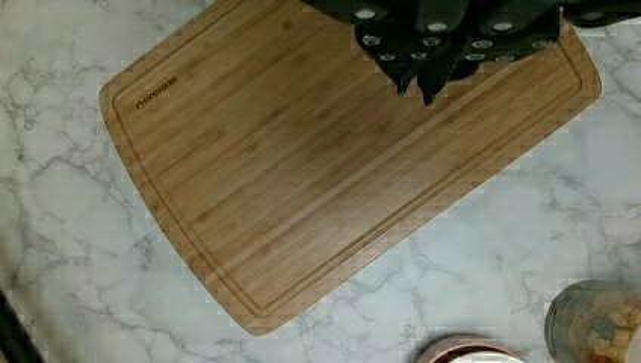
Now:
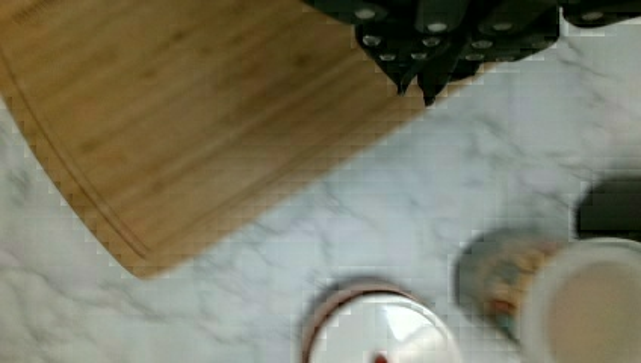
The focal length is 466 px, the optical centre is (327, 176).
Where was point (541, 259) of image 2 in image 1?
[637, 315]
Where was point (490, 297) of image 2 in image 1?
[588, 351]
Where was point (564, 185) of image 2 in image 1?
out of view
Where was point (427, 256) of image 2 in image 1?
[515, 308]
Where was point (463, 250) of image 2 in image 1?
[552, 302]
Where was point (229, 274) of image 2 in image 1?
[328, 328]
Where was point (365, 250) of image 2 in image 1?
[454, 303]
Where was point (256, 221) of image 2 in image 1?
[352, 280]
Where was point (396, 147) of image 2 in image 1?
[479, 205]
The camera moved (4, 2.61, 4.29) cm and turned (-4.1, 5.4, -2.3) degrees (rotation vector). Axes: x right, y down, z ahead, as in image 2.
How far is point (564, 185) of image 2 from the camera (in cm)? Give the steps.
In image 1: out of view, so can't triangulate
Depth by eye: about 42.2 cm
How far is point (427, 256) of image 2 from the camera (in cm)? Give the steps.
In image 1: (515, 308)
Lens distortion: small
Corrected for the turn = (515, 308) rotated by (4.1, -5.4, 2.3) degrees = (458, 275)
Disparity in x = 458 - 427 = 31 px
Pixels from centre = 458 - 327 = 131 px
Depth = (focal length * move right - pixels from centre * move ahead) / disparity = (466 * 4 - 131 * 4.29) / 31 = (1864 - 561.99) / 31 = 1302.01 / 31 = 42.0 cm
